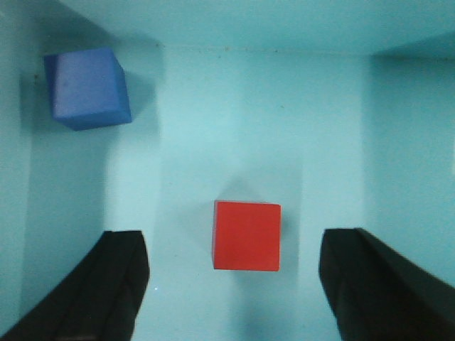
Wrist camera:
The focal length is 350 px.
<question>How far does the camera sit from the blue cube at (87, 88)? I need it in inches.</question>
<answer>7.6 in</answer>
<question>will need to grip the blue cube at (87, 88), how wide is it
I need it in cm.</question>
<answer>4.3 cm</answer>
